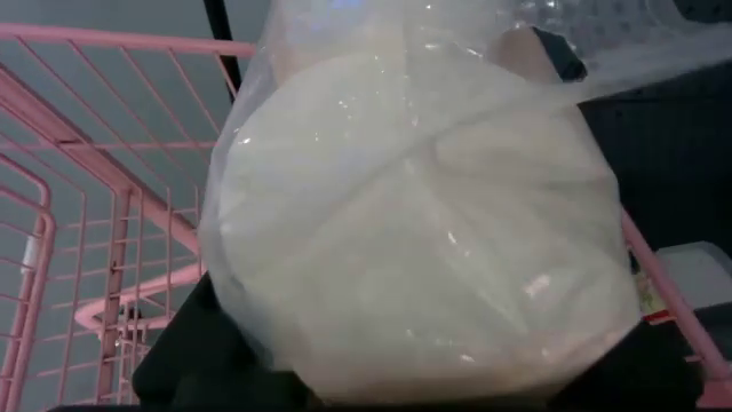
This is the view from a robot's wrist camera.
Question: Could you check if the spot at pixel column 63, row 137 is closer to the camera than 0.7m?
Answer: Yep

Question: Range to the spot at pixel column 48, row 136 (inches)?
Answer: Seen from the camera, the spot at pixel column 48, row 136 lies at a depth of 11.4in.

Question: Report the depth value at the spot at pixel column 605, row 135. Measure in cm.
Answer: The depth of the spot at pixel column 605, row 135 is 37.7cm.

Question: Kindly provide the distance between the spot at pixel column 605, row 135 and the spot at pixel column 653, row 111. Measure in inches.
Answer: The Euclidean distance from the spot at pixel column 605, row 135 to the spot at pixel column 653, row 111 measures 1.9in.

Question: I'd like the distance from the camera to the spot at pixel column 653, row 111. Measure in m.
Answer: From the viewpoint of this photo, the spot at pixel column 653, row 111 is 0.367m away.

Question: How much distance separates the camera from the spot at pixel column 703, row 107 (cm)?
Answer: The spot at pixel column 703, row 107 is at a depth of 37.4cm.

